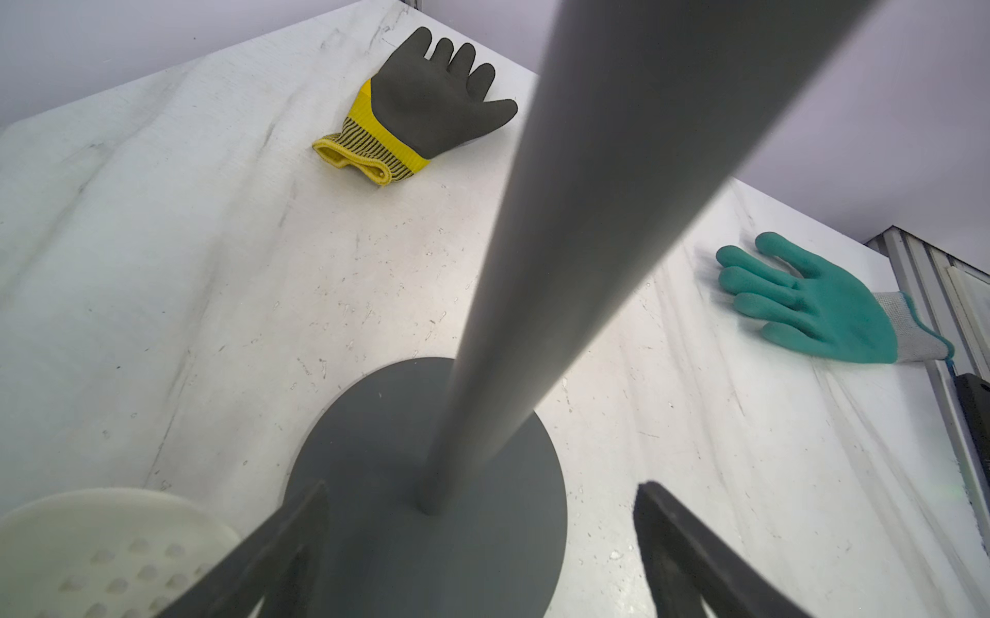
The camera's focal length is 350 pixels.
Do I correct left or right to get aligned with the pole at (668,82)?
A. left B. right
B
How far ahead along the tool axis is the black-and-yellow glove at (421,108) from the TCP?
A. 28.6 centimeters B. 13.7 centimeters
A
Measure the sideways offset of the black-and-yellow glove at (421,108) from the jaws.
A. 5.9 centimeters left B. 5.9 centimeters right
A
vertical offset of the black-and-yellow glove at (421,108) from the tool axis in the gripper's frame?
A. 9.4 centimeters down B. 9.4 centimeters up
B
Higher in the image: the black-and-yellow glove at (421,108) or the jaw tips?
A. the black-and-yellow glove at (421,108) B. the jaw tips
A
